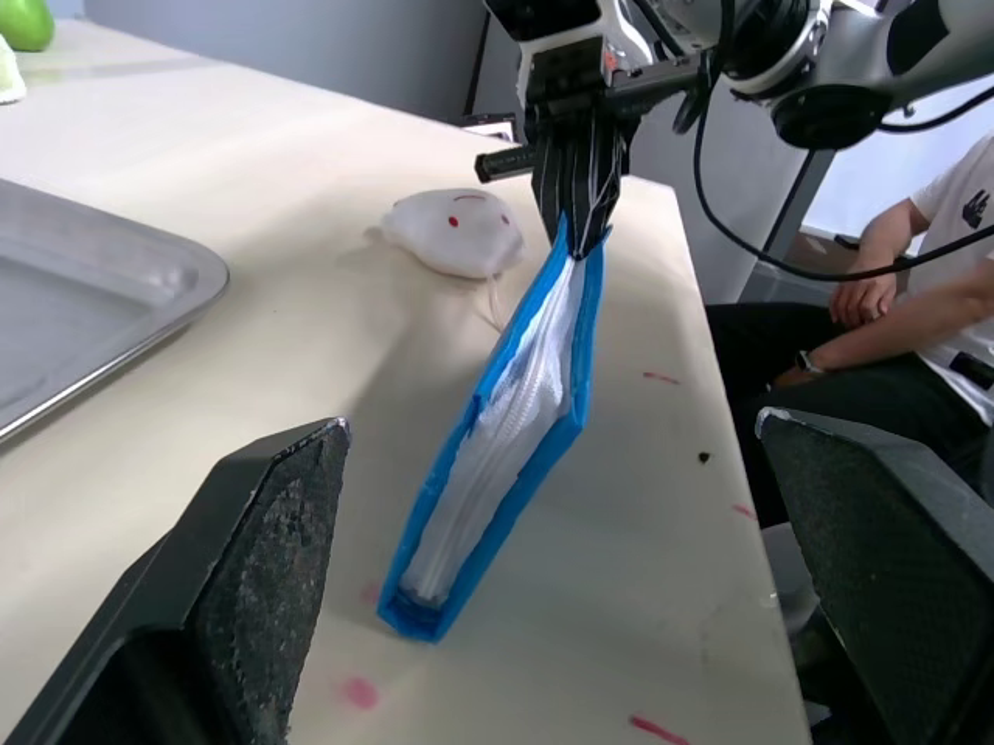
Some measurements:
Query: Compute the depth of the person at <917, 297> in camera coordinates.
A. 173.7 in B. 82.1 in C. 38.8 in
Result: C
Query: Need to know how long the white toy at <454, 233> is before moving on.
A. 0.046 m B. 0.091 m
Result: B
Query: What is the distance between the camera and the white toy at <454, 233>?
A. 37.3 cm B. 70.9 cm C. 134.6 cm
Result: A
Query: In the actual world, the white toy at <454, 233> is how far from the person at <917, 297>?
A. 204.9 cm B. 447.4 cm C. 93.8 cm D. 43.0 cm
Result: C
